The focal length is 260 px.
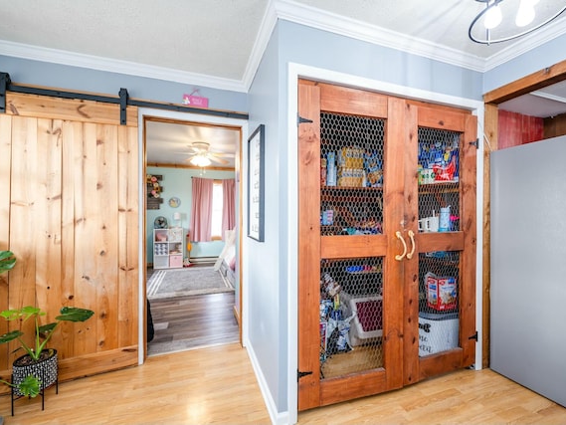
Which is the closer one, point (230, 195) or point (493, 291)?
point (493, 291)

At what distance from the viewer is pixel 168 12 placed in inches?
61.4

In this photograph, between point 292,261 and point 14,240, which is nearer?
point 292,261

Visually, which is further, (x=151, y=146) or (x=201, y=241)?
(x=201, y=241)

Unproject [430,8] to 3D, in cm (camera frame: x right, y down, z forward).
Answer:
(85, -118, 148)

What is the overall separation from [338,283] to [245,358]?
119 centimetres

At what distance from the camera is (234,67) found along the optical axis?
214 centimetres

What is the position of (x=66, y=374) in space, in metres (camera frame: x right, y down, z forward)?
(-1.63, 1.22, 1.95)

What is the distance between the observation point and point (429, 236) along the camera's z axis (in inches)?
72.3

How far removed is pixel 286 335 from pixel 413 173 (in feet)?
4.46

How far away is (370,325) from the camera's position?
5.88 ft

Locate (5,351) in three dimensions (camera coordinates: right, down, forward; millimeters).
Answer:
(-1956, 981, 1825)

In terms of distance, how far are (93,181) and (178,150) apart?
3.14 meters

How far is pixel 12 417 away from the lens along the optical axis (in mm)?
1597

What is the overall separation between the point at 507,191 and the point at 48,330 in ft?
11.4

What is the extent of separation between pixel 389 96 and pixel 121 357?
2844 millimetres

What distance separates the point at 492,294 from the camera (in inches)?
79.2

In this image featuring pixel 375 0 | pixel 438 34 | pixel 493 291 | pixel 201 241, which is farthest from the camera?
pixel 201 241

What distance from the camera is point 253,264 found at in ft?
7.31

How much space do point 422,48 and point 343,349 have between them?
219 centimetres

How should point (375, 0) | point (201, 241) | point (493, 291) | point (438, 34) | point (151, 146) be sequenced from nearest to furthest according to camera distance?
point (375, 0)
point (438, 34)
point (493, 291)
point (151, 146)
point (201, 241)

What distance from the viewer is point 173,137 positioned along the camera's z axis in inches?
164

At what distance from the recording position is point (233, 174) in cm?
676
